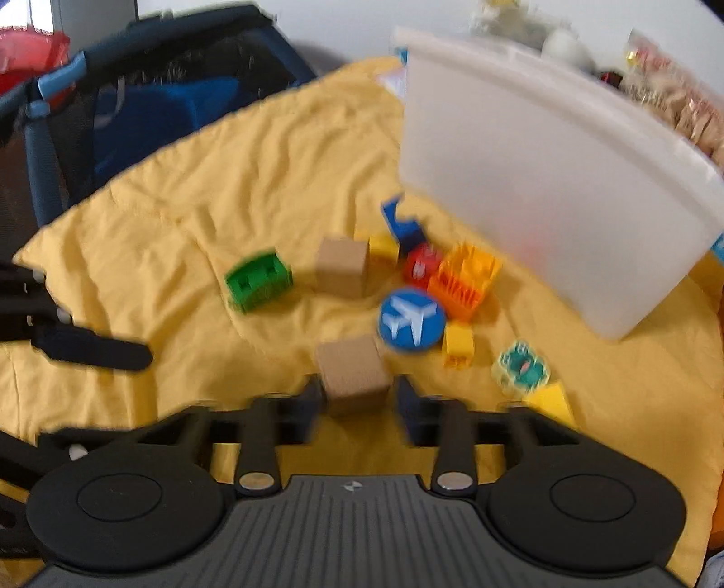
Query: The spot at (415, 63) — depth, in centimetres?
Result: about 19.4 cm
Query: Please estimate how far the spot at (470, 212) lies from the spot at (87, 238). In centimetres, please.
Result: about 33.2 cm
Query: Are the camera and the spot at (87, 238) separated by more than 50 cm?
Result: no
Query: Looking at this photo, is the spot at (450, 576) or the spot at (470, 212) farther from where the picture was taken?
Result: the spot at (470, 212)
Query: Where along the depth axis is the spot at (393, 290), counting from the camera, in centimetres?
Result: about 21.9 cm
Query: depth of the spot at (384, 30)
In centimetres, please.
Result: about 67.0 cm
